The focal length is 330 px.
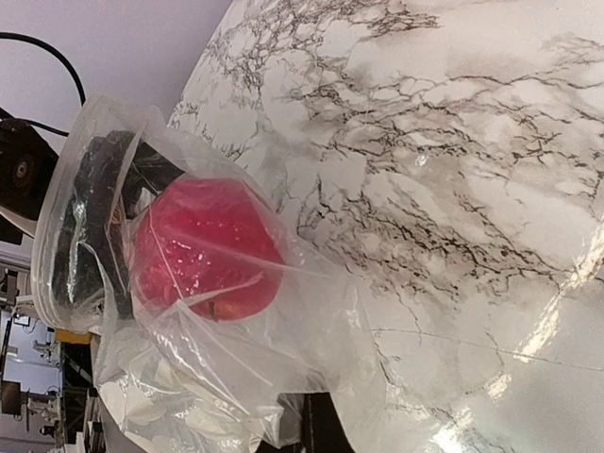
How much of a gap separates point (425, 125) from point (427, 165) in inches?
0.97

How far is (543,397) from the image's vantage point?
89 millimetres

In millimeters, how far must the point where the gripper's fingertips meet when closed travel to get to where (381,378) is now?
74

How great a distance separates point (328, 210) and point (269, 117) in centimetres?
13.6

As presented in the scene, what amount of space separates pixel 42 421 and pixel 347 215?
11.428 feet

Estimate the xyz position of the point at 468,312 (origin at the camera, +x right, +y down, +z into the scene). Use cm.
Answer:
(7.6, 3.9, 12.6)

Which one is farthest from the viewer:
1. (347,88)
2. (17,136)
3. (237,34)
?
(237,34)

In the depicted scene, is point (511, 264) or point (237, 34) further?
point (237, 34)

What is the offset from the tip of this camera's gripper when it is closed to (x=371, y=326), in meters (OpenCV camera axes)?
(0.039, 0.002, 0.069)

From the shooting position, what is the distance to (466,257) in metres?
0.133

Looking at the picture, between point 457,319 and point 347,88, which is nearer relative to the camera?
point 457,319

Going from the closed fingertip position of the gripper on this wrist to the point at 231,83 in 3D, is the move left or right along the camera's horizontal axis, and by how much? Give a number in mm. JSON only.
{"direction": "left", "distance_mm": 84}

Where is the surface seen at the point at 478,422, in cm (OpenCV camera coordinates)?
(7.8, 8.5, 10.6)

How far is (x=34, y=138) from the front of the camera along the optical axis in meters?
0.113

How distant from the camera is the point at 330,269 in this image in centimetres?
17.4

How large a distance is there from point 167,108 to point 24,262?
57.0cm

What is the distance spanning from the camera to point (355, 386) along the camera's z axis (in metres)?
0.151

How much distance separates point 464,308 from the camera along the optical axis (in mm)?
128

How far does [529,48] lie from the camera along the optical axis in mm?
121

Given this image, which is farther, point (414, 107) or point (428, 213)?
point (414, 107)

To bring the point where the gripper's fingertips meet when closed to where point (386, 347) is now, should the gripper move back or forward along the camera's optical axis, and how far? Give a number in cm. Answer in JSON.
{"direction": "forward", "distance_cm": 5.9}

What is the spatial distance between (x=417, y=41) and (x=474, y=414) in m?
0.215

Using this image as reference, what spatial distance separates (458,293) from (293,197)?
0.140m

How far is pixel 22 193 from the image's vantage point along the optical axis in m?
0.115

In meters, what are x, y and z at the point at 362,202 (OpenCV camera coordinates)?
(0.040, -0.013, 0.188)

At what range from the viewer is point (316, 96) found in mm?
250

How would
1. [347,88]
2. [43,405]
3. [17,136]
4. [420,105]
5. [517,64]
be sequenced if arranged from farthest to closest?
1. [43,405]
2. [347,88]
3. [420,105]
4. [517,64]
5. [17,136]
